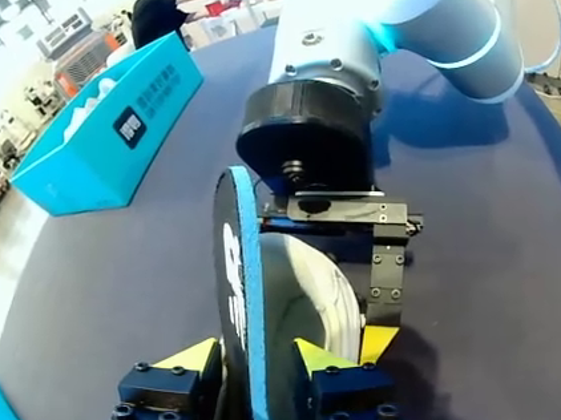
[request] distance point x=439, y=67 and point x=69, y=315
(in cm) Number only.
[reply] 52.5
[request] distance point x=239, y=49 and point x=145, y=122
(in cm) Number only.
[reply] 37.9
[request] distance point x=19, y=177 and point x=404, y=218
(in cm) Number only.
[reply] 58.3
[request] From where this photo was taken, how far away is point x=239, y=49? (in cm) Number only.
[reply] 64.6
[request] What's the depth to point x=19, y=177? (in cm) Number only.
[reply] 34.6
